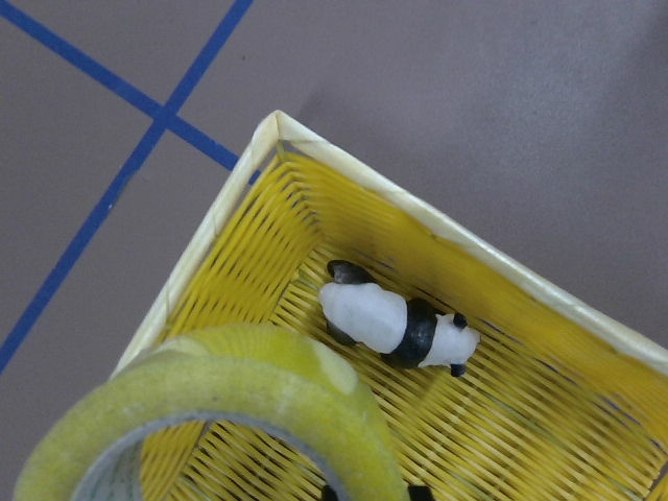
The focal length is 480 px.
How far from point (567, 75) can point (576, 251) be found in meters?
0.102

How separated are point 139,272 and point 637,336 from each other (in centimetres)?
26.1

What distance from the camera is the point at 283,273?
26.7 centimetres

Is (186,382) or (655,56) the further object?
(655,56)

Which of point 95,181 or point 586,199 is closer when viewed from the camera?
point 586,199

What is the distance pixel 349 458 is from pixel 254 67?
0.823 ft

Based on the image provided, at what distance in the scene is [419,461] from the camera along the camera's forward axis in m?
0.261

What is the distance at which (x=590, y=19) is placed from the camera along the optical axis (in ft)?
0.916

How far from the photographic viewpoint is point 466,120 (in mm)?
282

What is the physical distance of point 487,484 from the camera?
256 mm

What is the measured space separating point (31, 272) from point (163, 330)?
0.133 meters

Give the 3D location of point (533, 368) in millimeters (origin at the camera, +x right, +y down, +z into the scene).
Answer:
(107, 65, 259)

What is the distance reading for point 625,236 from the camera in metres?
0.268

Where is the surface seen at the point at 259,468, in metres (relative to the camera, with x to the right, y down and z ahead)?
(-0.042, 0.122, 0.268)

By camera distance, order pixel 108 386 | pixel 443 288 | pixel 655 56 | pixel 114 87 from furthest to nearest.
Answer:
pixel 114 87, pixel 655 56, pixel 443 288, pixel 108 386

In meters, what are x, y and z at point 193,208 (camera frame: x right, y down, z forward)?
(-0.085, -0.025, 0.292)

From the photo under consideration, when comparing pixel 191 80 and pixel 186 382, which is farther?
pixel 191 80

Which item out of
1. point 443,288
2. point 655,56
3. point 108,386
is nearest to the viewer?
point 108,386

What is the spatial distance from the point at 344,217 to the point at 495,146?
10.2cm

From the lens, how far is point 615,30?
27.7 centimetres

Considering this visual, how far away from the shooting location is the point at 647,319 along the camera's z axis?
0.264 m

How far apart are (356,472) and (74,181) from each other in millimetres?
271

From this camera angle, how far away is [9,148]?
307 millimetres
